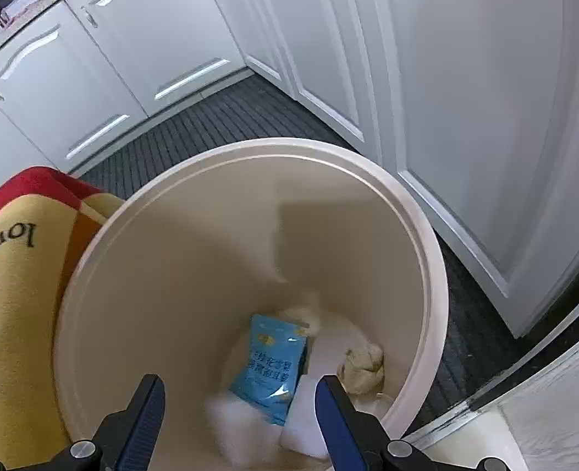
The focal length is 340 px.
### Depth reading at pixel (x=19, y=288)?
Somewhere near 17.1 cm.

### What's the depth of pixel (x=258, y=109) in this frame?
116.9 cm from the camera.

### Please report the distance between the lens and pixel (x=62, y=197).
26.3 cm, roughly.

